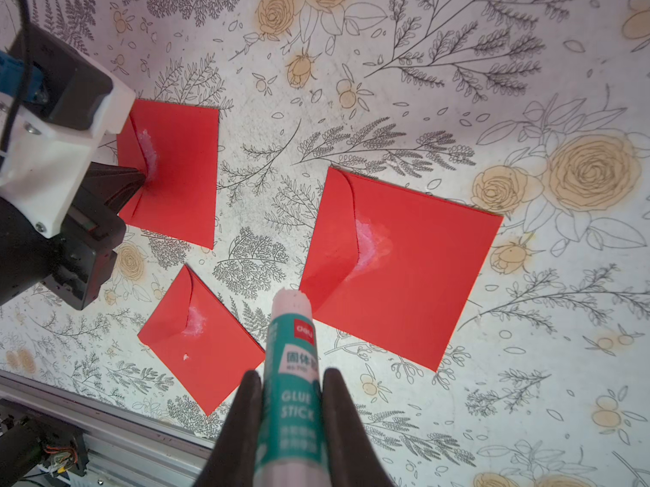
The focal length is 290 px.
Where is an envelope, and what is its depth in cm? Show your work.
Pixel: (399, 246)
Opposite edges: (371, 343), (416, 192)
Size in the image = sqrt((416 - 371)^2 + (343 - 192)^2) = 158 px
True size ≈ 10.9 cm
Depth = focal length * true size / size in the image = 290 * 10.9 / 158 = 20.0 cm
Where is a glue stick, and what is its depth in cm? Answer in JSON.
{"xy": [291, 455], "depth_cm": 6.1}
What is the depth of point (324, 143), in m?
0.20
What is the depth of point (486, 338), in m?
0.19
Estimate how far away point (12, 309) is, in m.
0.40
